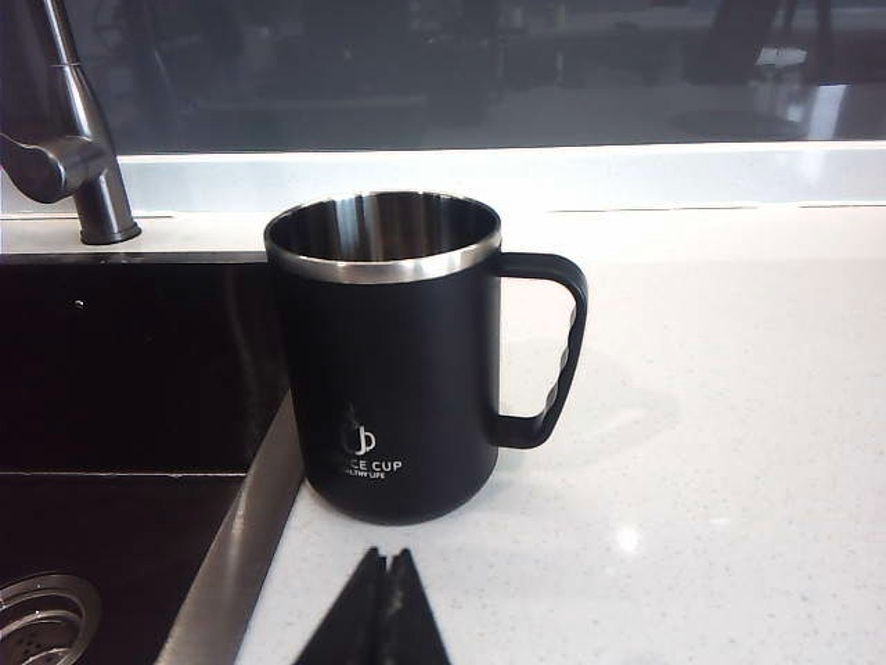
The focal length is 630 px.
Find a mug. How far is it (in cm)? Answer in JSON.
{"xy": [385, 277], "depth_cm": 18.9}
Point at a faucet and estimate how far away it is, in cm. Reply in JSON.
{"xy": [75, 162], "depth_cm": 48.4}
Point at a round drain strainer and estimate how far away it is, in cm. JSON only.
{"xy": [50, 613], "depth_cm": 45.4}
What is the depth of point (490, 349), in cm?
22.7
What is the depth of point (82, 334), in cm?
50.5
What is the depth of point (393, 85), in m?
0.568
